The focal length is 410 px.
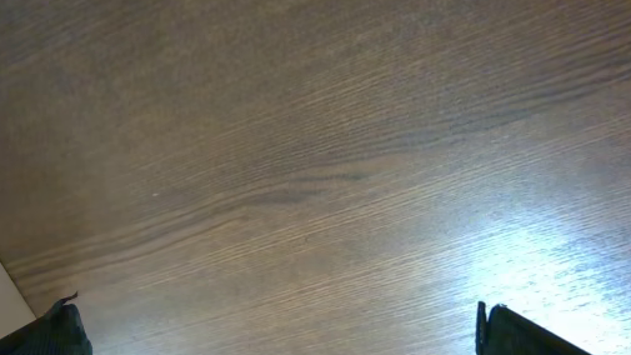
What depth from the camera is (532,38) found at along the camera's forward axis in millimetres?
288

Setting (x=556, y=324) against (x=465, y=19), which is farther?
(x=556, y=324)

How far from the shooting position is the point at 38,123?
313mm

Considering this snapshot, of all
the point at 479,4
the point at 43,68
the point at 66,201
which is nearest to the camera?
the point at 479,4

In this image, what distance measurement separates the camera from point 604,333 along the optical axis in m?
0.327

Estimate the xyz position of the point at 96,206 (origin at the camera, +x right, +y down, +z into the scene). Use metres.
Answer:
(-0.183, 0.025, 0.325)

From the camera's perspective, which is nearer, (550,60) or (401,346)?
(550,60)

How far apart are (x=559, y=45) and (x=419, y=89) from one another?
0.316ft

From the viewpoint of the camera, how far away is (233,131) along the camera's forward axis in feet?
1.011

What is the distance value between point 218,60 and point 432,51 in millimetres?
155

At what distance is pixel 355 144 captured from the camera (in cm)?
30.6

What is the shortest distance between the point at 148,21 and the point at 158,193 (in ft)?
0.434

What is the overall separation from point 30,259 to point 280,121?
0.833ft

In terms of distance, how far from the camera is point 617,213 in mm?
309

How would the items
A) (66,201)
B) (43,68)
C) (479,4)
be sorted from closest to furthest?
(479,4), (43,68), (66,201)

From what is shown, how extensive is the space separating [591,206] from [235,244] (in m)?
0.268

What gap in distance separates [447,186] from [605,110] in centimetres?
11.7

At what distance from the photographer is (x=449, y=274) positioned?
0.323 metres

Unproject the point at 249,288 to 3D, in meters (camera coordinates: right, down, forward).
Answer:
(-0.055, 0.091, 0.333)

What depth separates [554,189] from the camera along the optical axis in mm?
307

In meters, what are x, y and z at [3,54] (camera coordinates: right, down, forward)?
(-0.250, -0.099, 0.304)

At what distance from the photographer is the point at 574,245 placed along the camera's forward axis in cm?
31.5
